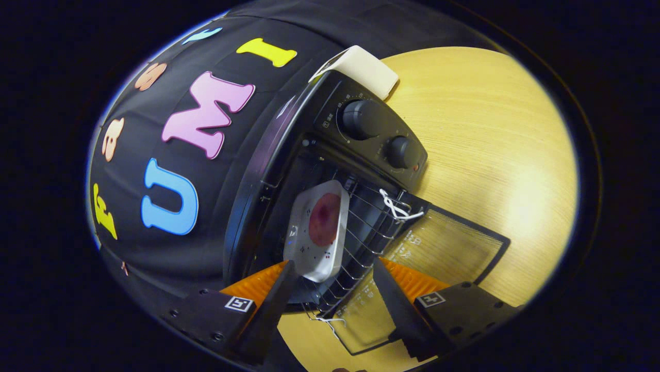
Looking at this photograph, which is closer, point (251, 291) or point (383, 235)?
point (251, 291)

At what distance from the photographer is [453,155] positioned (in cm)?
19.0

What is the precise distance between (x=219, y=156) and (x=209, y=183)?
5.23 inches

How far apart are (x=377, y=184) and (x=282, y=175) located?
0.105m

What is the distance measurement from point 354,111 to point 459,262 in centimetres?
20.7

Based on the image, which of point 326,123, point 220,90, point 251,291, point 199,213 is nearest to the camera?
point 251,291

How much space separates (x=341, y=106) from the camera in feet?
0.379

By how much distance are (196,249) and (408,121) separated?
37.51 inches

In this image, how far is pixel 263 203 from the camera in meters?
0.115

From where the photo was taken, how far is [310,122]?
111 millimetres

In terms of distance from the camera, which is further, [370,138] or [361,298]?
[361,298]

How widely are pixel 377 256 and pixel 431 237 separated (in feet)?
0.247

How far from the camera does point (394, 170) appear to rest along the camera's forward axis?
0.174 m

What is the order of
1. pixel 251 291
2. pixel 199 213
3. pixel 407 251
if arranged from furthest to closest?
1. pixel 199 213
2. pixel 407 251
3. pixel 251 291

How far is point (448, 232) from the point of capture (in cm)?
16.7

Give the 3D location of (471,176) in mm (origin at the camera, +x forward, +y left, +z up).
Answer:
(163, -175, 24)

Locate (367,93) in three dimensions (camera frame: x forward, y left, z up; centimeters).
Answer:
(12.1, -2.9, 9.9)

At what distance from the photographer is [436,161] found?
0.210m

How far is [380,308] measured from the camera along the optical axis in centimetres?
18.4

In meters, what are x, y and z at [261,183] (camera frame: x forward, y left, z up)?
(0.110, 0.051, 0.008)

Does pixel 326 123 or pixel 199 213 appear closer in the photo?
pixel 326 123

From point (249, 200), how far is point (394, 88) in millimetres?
466

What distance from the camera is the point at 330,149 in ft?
0.428
